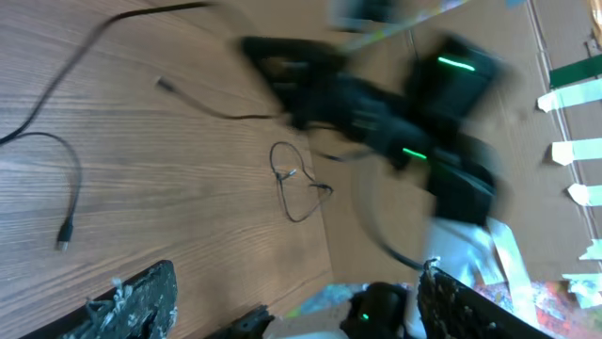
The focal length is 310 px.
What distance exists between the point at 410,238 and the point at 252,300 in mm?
540

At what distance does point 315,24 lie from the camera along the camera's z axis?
2.962 ft

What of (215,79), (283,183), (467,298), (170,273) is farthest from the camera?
(283,183)

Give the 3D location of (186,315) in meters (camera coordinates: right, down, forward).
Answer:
(-0.231, 0.292, 0.609)

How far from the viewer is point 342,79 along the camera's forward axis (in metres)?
0.275

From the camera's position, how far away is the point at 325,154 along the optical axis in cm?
115.3

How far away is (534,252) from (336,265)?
0.610 metres

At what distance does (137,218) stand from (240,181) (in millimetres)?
297

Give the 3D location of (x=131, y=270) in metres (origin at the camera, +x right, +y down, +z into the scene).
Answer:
(-0.303, 0.179, 0.539)

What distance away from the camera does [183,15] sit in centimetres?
76.1

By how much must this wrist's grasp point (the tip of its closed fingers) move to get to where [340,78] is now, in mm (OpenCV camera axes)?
(36, -115, 179)

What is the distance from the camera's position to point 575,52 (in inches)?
30.63

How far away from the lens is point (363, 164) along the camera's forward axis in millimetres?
1074

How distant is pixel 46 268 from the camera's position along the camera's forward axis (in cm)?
44.1

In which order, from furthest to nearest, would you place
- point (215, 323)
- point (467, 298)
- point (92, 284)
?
1. point (215, 323)
2. point (92, 284)
3. point (467, 298)

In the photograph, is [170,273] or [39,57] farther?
[39,57]

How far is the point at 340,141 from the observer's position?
112.0cm

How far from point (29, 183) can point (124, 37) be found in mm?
343

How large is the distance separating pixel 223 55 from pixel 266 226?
1.652 feet

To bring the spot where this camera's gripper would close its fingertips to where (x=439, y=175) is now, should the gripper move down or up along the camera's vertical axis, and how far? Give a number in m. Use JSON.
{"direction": "up", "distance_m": 0.029}

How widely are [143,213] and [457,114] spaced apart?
1.816 ft

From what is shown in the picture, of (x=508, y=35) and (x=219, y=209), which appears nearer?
(x=219, y=209)

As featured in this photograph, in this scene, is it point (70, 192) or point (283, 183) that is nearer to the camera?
point (70, 192)

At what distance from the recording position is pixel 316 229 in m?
1.102

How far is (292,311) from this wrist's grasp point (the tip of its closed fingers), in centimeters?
87.8

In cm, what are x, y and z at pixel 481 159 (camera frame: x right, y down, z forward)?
(16.2, -0.9, 27.4)

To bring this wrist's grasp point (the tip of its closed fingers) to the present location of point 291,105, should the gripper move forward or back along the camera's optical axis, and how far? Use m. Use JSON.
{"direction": "forward", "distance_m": 0.186}
